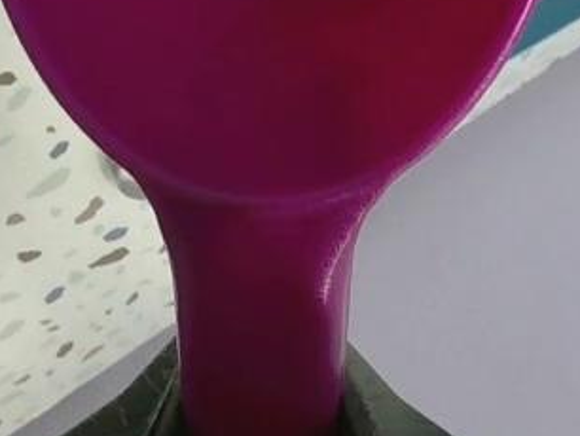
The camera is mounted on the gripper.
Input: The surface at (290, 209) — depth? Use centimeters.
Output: 8.5 centimeters
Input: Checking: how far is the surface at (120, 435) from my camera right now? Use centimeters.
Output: 9.0 centimeters
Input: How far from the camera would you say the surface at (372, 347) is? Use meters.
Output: 0.639 meters
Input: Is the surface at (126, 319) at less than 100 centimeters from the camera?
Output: yes
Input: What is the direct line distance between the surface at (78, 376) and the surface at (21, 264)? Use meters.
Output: 0.224 meters
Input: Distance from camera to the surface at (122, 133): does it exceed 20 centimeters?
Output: no
